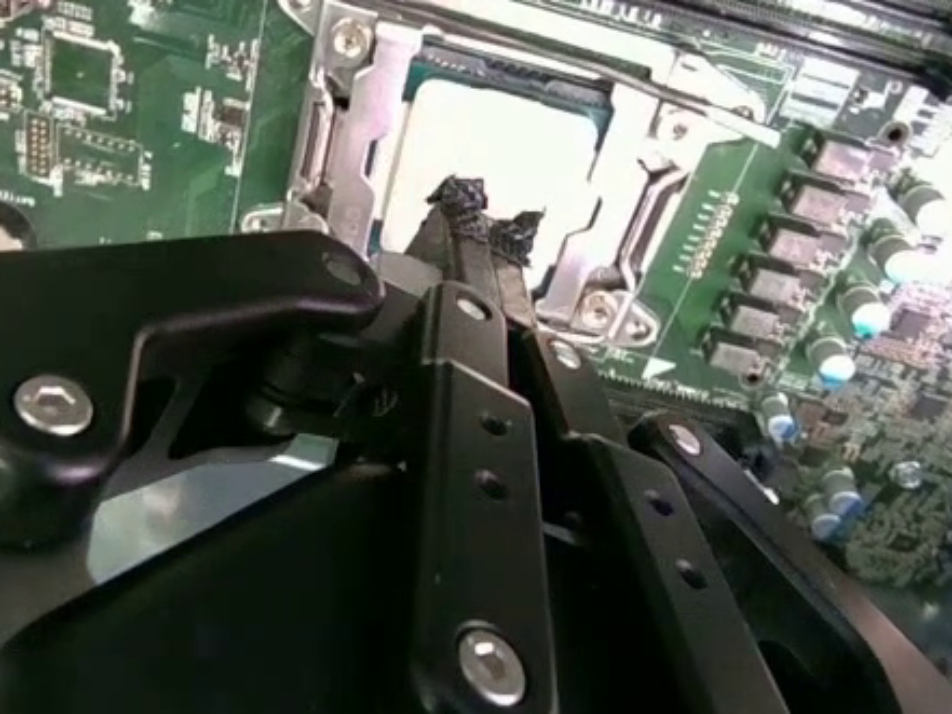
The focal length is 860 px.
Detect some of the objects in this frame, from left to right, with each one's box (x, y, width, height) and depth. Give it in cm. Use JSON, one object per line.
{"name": "cylindrical capacitor", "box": [758, 393, 41, 51], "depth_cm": 20.8}
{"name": "cylindrical capacitor", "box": [803, 494, 39, 47], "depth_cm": 22.3}
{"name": "cylindrical capacitor", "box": [810, 334, 47, 54], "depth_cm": 19.7}
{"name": "cylindrical capacitor", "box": [820, 466, 43, 52], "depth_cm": 22.0}
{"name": "cylindrical capacitor", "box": [840, 283, 52, 58], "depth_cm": 18.9}
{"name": "cylindrical capacitor", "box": [870, 233, 60, 52], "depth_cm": 18.2}
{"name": "cylindrical capacitor", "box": [900, 183, 52, 54], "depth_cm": 17.5}

